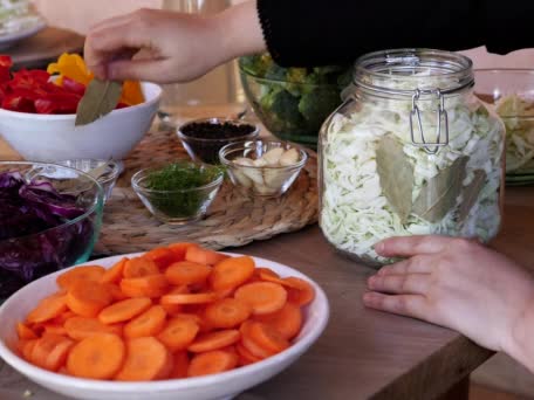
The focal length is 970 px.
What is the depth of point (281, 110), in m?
1.43
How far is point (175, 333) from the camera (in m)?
0.78
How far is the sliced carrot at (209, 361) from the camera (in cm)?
77.1
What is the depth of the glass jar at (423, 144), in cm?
102.7
